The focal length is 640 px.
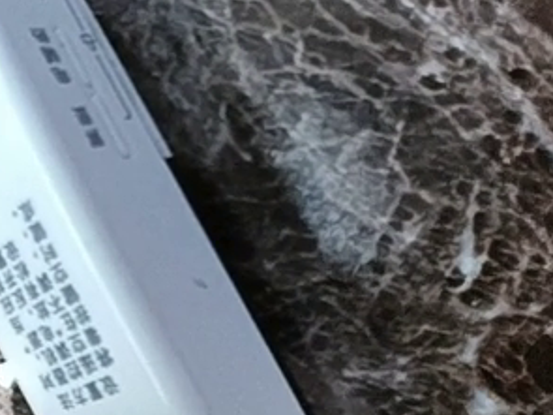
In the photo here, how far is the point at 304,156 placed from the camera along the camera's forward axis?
0.087m

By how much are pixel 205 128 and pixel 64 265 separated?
3.0 cm

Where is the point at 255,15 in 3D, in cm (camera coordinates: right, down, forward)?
(-0.2, -2.6, 8.5)

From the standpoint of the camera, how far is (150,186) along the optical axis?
0.085m

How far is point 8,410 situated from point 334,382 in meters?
0.077

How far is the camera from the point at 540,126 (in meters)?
0.074

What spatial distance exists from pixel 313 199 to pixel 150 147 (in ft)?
0.079

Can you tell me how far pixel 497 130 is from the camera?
0.076m

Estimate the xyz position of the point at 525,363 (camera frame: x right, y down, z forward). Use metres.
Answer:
(0.034, 0.021, 0.081)

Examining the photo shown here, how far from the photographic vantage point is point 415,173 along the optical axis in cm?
8.2

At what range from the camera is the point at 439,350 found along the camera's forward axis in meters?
0.086

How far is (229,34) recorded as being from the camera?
3.44 inches

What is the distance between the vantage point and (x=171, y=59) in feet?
0.302

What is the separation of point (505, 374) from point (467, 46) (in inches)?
1.69

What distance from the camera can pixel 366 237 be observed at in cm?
8.6

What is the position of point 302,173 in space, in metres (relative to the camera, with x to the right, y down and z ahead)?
(0.004, -0.005, 0.088)
